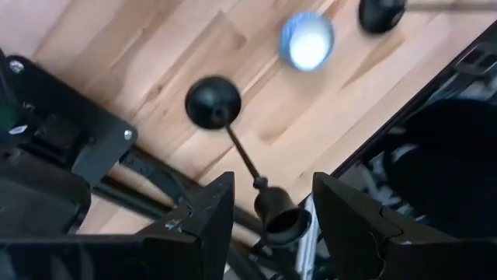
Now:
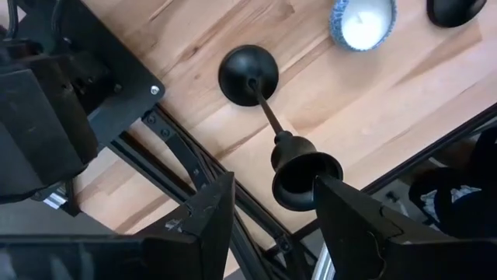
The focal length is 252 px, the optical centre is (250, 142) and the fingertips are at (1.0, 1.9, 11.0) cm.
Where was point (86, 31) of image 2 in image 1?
[46, 93]
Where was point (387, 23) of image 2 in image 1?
[328, 42]
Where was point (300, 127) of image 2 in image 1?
[267, 137]
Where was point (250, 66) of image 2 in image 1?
[214, 98]
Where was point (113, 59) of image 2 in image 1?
[81, 114]
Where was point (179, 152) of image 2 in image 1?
[161, 183]
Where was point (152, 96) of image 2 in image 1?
[126, 141]
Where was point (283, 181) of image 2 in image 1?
[269, 226]
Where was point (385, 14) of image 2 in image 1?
[325, 34]
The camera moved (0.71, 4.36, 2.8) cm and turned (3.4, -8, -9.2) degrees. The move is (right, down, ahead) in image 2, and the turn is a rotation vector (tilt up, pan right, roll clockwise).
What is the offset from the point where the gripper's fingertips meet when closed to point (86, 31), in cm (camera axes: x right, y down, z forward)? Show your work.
In image 1: (46, 93)
Lens distortion: small
With the camera's turn undone = (46, 93) rotated by (-3.4, 8, 9.2) degrees = (108, 86)
Parallax in y = 86 - 31 = 55 px
Pixels from centre = 86 - 142 = -56 px
Depth = (focal length * move down - pixels from centre * move ahead) / parallax = (252 * 4.36 - (-56) * 2.8) / 55 = (1098.72 - (-156.8)) / 55 = 1255.52 / 55 = 22.8 cm
Right of the camera ~ -15.0 cm
Down from the camera ~ -10.2 cm
From the fingertips = (right, down, depth) - fingertips = (-15.0, -10.2, 22.8) - (1.0, 1.9, 11.0) = (-16.0, -12.1, 11.8) cm
Would closing now pinch that exact spot? no
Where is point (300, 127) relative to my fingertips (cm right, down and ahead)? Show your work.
In image 1: (267, 137)
Lens distortion: small
With the camera's turn undone = (267, 137) rotated by (-3.4, 8, 9.2) degrees = (302, 158)
Parallax in y = 158 - 127 = 31 px
Pixels from centre = 158 - 142 = 16 px
Depth = (focal length * move down - pixels from centre * move ahead) / parallax = (252 * 4.36 - 16 * 2.8) / 31 = (1098.72 - 44.8) / 31 = 1053.92 / 31 = 34.0 cm
Right of the camera = (x - centre x) * depth / focal length = (300 - 250) * 34.0 / 252 = 6.7 cm
Down from the camera = (y - centre y) * depth / focal length = (127 - 142) * 34.0 / 252 = -2.0 cm
From the fingertips = (right, down, depth) - fingertips = (6.7, -2.0, 34.0) - (1.0, 1.9, 11.0) = (5.7, -3.9, 23.0) cm
Would closing now pinch that exact spot? no
